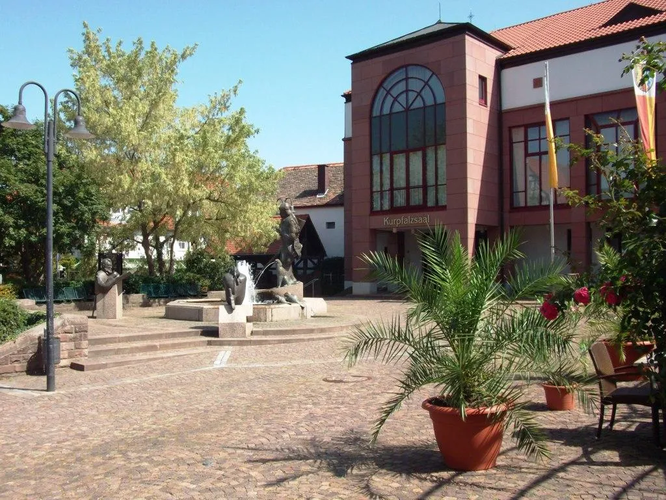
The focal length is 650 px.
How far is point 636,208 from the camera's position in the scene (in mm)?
5926

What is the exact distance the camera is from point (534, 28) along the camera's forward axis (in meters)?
34.5

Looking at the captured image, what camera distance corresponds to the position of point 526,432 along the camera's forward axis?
5145 mm

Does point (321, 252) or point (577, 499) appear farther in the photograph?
point (321, 252)

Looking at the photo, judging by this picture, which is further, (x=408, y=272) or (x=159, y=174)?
(x=159, y=174)

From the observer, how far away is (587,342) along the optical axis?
293 inches

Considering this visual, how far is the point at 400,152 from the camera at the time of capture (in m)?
32.7

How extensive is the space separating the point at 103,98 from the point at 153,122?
6.84ft

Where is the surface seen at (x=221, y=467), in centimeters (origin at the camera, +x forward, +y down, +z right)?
(584, 194, -100)

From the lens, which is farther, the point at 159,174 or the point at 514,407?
the point at 159,174

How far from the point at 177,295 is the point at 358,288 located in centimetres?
1043

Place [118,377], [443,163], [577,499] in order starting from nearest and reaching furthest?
1. [577,499]
2. [118,377]
3. [443,163]

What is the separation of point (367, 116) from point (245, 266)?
16371 mm

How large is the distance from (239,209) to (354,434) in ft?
66.3

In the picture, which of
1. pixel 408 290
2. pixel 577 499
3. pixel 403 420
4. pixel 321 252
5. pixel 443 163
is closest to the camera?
pixel 577 499

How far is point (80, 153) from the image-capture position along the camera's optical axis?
2486 cm

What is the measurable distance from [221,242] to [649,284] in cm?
2313

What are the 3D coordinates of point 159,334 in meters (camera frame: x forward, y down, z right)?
(14.47, 1.86, -3.85)

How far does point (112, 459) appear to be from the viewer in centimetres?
620

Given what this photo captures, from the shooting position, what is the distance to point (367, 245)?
33.9 m

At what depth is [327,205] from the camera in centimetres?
4194

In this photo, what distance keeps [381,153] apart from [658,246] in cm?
2870

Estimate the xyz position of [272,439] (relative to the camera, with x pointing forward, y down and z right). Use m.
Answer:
(6.74, 1.96, -0.62)
